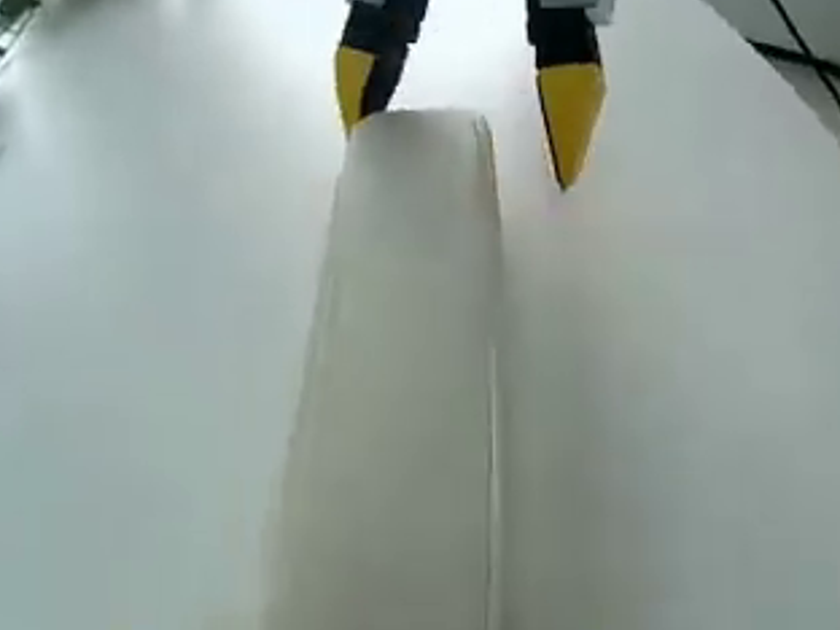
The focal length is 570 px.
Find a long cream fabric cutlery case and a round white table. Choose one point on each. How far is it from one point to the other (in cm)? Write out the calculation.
Long cream fabric cutlery case: pixel (402, 467), depth ≈ 13.6 cm
Round white table: pixel (57, 467), depth ≈ 18.3 cm
Difference across the image ≈ 12.5 cm
Depth difference = 18.3 − 13.6 = 4.7 cm
Total distance = √(difference across the image² + depth difference²) = √(12.5² + 4.7²) = 13.4 cm
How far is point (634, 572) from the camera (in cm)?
14.7
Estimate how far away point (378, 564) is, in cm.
12.4
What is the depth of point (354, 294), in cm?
16.4
